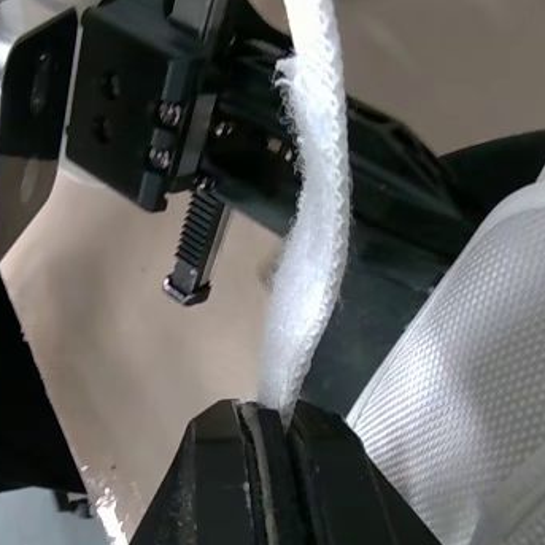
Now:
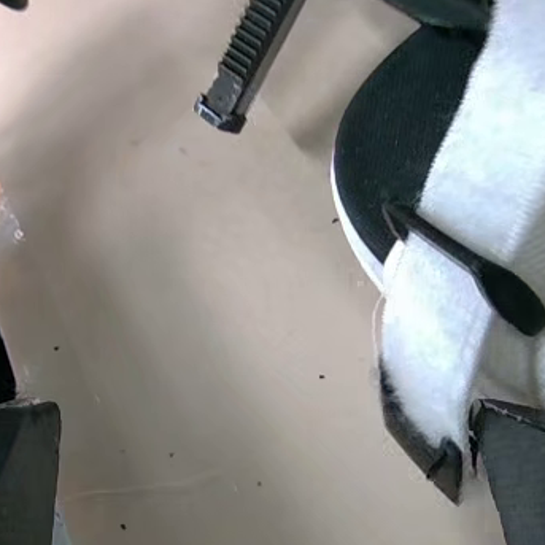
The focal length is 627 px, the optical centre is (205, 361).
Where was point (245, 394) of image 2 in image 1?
hidden
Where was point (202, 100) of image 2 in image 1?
[169, 281]
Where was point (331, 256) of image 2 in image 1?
hidden
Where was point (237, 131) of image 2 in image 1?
[204, 300]
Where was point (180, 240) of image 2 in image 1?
[185, 376]
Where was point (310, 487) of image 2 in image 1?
out of view
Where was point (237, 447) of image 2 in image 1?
out of view
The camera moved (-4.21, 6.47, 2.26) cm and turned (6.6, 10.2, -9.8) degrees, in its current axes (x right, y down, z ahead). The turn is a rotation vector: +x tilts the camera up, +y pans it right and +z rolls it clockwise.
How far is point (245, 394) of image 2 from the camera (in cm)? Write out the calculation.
Same point in image 1: hidden, so can't triangulate
Depth ≈ 16.3 cm
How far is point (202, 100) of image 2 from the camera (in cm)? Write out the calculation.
Same point in image 1: (169, 281)
Lens distortion: small
Without the rotation = (169, 281) rotated by (-6.6, -10.2, 9.8) degrees = (64, 338)
Parallax in y = 338 − 100 = 238 px
Pixels from centre = 338 − 361 = -23 px
Depth = (focal length × move down − pixels from centre × move ahead) / parallax = (627 × 6.47 − (-23) × 2.26) / 238 = (4056.69 − (-51.98)) / 238 = 4108.67 / 238 = 17.3 cm
